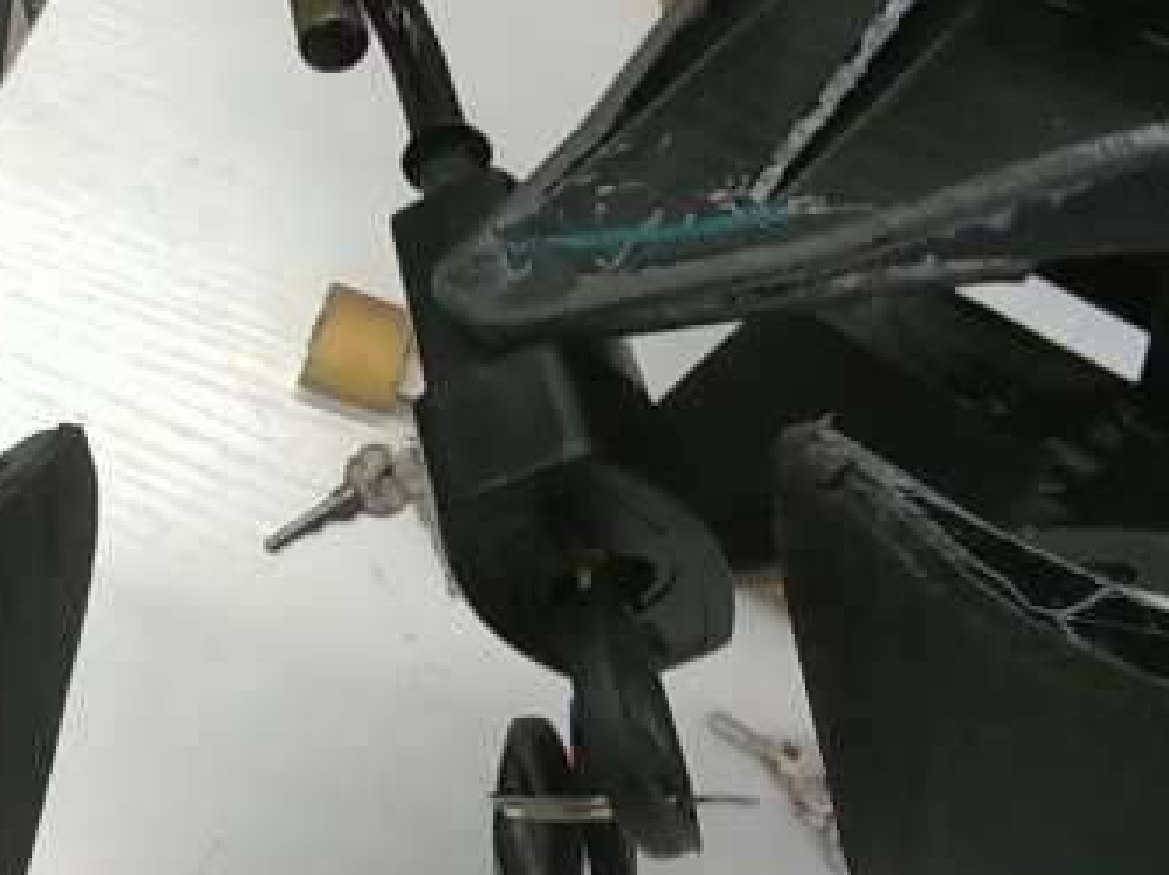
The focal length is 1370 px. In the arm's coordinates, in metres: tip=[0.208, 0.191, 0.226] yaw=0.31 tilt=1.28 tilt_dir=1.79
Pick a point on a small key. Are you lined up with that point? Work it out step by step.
Small key: at (376, 488)
Spot straight below the gripper: (434, 456)
Error right in the picture: about 0.044 m, ignoring height (the point only appears left of the landing spot because of the viewpoint)
Error up in the picture: about 0.050 m, ignoring height (the point only appears below the landing spot because of the viewpoint)
Picture right, in the arm's axes = (cos(yaw), sin(yaw)) = (cos(0.31), sin(0.31)) = (0.952, 0.305)
Picture up, in the arm's axes = (-sin(yaw), cos(yaw)) = (-0.305, 0.952)
Move = error right * picture right + error up * picture up = 0.044 * (0.952, 0.305) + 0.050 * (-0.305, 0.952) = (0.027, 0.061) m
Target = tip + move = (0.208, 0.191) + (0.027, 0.061) = (0.235, 0.252) m
Distance to move = sqrt(0.027^2 + 0.061^2) = 0.067 m
Lined up (within 0.02 m)? 0.067 >= 0.02, so no
